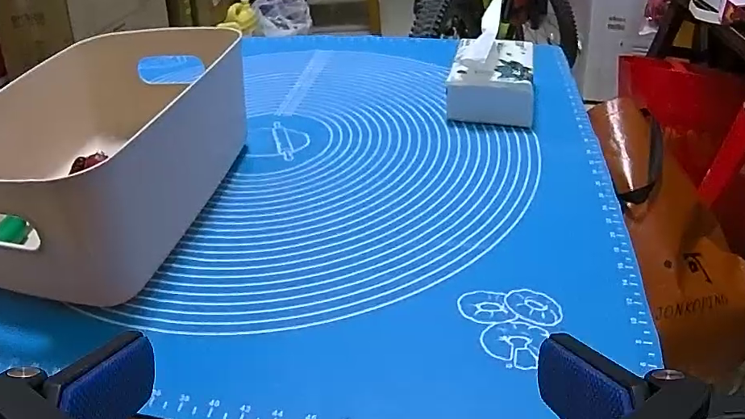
- Compute the depth of the beige bin at (101, 228) in camera coordinates. (in cm)
= 36.7
- Teleop here, how wide is the tissue box at (495, 90) so I can set the jaws? (in cm)
= 8.9
- From the camera, how far is the tissue box at (495, 90)? (in cm)
= 60.0
